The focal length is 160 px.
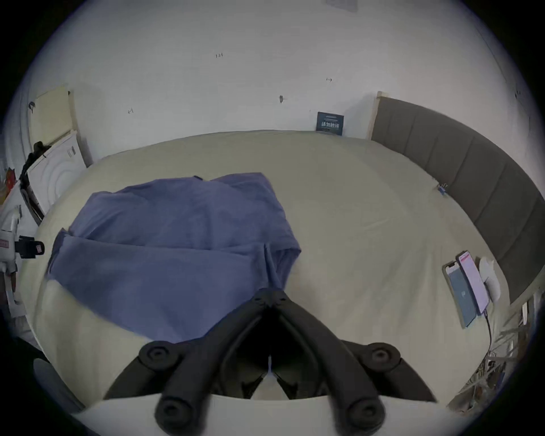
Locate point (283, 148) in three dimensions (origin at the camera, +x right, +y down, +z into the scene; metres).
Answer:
(0.038, -0.254, 0.554)

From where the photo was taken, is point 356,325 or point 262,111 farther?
point 262,111

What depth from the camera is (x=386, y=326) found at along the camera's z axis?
14.4cm

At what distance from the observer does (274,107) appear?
0.767 metres

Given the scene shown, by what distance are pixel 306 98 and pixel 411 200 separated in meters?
0.775

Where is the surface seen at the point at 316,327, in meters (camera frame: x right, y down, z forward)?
(0.021, 0.051, 0.062)

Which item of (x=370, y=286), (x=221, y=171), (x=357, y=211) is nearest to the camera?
(x=370, y=286)

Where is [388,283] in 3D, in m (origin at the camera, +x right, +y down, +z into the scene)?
(0.171, 0.097, 0.186)

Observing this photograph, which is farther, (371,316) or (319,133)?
(319,133)

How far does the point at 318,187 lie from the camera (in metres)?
0.357

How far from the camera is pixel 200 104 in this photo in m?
0.700

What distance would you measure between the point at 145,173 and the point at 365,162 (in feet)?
2.539

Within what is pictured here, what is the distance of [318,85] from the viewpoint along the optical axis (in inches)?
26.91

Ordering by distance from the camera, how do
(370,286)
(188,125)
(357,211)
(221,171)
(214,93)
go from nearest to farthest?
(370,286) < (357,211) < (221,171) < (214,93) < (188,125)

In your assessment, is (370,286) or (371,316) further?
(370,286)

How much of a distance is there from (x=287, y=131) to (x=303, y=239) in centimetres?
74.9

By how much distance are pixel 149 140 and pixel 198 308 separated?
44.91 inches

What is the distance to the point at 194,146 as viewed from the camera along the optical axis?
62.5 centimetres

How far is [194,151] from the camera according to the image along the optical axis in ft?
1.866

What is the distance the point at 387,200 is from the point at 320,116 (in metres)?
0.745

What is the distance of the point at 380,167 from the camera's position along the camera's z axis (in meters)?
0.461

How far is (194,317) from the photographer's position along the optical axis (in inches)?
5.36

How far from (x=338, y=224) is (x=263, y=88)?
844 millimetres
